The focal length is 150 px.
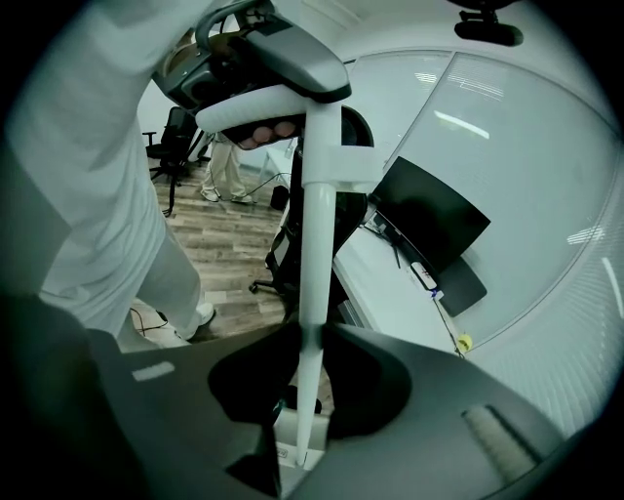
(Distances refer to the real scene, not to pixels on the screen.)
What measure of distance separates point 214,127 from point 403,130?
4.288ft

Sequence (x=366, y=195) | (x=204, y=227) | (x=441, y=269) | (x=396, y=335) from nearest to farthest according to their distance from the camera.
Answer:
(x=366, y=195) < (x=396, y=335) < (x=441, y=269) < (x=204, y=227)

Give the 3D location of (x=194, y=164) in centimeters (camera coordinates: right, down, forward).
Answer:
(-206.0, -151.9, 200.6)

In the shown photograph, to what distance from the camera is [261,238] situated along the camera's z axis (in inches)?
61.04

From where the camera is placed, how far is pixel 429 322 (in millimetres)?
483

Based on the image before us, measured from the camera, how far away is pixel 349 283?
460 millimetres

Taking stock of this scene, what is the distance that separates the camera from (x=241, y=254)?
4.233ft

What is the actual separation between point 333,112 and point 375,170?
0.050 metres

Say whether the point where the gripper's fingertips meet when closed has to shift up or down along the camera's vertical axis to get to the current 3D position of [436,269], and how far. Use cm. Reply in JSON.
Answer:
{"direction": "down", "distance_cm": 3.9}

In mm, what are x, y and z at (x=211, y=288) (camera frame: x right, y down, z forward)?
(-735, 283, 955)

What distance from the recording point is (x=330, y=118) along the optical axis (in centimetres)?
7.7

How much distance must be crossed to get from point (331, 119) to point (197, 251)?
1.414 m

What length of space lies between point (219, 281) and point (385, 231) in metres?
1.259

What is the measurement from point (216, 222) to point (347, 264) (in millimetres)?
1487

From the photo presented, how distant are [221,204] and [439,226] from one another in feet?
6.812

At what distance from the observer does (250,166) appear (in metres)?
2.536

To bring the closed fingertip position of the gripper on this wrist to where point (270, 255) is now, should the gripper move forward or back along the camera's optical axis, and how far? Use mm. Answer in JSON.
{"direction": "forward", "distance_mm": 744}

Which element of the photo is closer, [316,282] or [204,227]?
[316,282]

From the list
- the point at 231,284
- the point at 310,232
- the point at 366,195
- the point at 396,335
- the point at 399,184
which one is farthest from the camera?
the point at 231,284

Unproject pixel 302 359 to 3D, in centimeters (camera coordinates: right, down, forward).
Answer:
(-0.6, 8.6, 10.1)

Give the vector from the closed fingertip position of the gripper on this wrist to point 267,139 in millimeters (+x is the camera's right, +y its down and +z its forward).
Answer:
(-31, -151, 3)

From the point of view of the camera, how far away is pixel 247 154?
2.381 m

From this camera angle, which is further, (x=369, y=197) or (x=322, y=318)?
(x=369, y=197)

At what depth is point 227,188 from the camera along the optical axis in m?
1.840

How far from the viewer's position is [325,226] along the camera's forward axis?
3.56 inches

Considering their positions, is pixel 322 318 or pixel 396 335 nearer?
pixel 322 318

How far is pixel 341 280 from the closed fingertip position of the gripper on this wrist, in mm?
422
